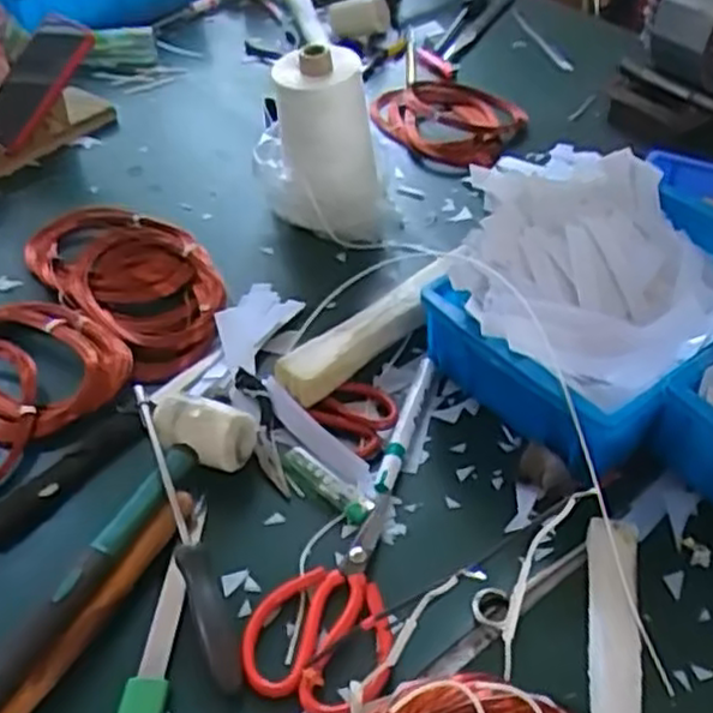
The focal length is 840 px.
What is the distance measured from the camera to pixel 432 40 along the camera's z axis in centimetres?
116.7

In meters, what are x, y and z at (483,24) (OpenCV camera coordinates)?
(0.187, -0.488, 1.244)

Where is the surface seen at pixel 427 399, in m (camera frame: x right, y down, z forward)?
(0.059, 0.035, 0.687)

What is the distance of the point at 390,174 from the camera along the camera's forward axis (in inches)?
35.84

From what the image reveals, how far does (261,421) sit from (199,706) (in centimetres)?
22.2

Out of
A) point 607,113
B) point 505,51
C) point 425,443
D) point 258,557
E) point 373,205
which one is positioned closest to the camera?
point 258,557

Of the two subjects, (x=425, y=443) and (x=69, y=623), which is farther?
(x=425, y=443)

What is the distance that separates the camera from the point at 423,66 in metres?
1.140

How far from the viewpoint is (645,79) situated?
103.8 cm

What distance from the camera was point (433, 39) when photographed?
1.176 m

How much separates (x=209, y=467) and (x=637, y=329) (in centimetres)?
35.3

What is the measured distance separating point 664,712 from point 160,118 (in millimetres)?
829

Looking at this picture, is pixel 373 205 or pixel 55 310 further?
pixel 373 205

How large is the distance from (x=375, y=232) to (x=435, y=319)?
0.697ft

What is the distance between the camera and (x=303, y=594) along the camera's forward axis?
1.828ft

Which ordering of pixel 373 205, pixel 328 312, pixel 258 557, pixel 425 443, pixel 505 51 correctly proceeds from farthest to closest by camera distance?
pixel 505 51
pixel 373 205
pixel 328 312
pixel 425 443
pixel 258 557

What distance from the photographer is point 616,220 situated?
0.731 m

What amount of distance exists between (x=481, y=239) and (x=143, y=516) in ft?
1.124

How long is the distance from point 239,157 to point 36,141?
230 millimetres

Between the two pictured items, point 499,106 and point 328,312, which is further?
point 499,106

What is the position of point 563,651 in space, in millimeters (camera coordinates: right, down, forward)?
(133, 190, 528)

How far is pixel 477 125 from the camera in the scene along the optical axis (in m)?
1.013

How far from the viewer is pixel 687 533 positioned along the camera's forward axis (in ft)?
1.898
